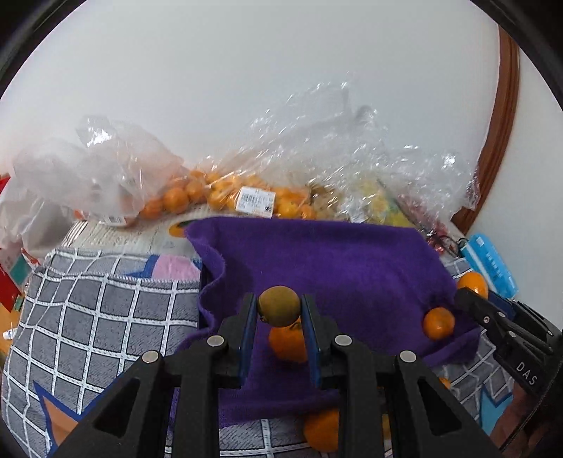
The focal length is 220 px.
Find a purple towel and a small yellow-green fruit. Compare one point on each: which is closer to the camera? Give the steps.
Purple towel: at (376, 279), depth ≈ 26.2 cm
Small yellow-green fruit: at (278, 302), depth ≈ 10.9 cm
Compare the depths: 10.9 < 26.2
Closer to the camera: small yellow-green fruit
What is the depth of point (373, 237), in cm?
30.0
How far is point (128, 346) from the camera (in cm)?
14.6
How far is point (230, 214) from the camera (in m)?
0.322
